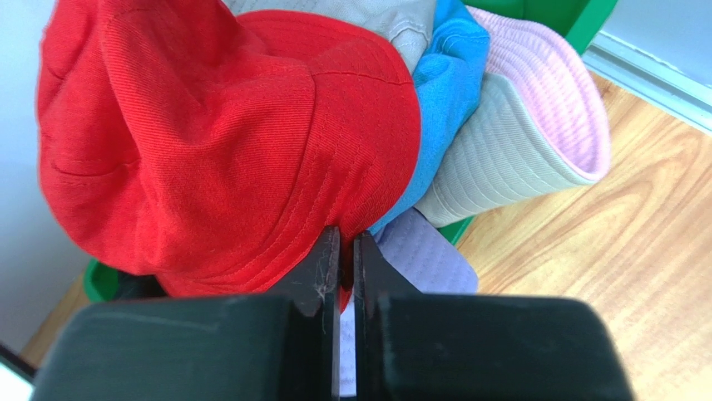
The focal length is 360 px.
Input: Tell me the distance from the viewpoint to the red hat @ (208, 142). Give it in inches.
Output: Roughly 4.0 inches from the viewpoint.
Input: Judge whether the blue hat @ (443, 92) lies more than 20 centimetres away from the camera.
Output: Nope
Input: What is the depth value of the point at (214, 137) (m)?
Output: The point at (214, 137) sits about 0.101 metres away.
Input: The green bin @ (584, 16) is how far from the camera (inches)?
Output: Around 7.3 inches.
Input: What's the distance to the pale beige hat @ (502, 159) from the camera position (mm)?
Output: Approximately 147 millimetres.
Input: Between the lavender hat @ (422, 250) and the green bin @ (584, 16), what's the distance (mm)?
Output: It comes to 150 millimetres.
